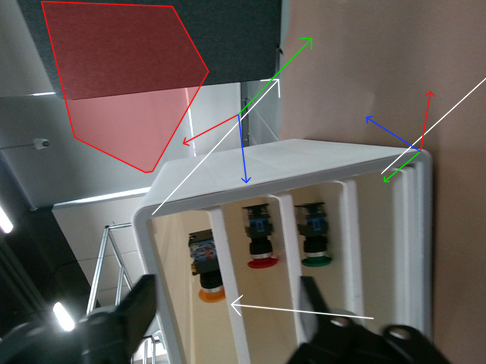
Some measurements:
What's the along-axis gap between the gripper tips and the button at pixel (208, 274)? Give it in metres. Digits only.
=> 0.163
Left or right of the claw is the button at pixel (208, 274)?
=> left
